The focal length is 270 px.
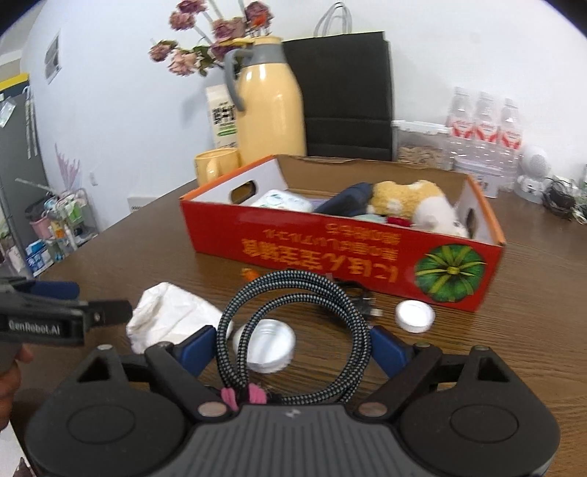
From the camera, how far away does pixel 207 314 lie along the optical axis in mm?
220

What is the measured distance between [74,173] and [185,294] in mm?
1909

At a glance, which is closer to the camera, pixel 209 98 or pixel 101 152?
pixel 209 98

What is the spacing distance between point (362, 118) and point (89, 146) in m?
1.532

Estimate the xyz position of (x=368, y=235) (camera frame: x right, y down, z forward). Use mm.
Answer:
(59, -23, 211)

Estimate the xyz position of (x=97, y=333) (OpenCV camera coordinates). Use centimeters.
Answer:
(-19.8, 6.9, 21.7)

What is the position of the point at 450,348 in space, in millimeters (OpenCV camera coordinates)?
(122, 65, 180)

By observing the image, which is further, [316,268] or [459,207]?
[459,207]

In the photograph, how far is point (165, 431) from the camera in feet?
0.145

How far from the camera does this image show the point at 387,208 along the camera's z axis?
0.323 metres

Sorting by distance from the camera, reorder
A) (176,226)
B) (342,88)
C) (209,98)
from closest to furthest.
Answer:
(176,226)
(342,88)
(209,98)

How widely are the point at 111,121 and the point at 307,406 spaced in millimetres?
1472

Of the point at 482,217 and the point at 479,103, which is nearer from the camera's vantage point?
the point at 482,217

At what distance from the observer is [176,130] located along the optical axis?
85.6 centimetres

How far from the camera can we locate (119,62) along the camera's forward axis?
0.765 meters

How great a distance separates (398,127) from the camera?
47.0cm

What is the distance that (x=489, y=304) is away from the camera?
21.1 centimetres

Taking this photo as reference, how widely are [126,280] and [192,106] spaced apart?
755 millimetres

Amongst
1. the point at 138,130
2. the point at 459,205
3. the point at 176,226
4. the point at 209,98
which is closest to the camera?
the point at 459,205

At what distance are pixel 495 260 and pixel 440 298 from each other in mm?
61

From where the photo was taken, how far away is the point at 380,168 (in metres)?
0.389

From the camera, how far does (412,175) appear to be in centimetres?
36.9

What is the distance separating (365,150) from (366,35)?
26.4 cm
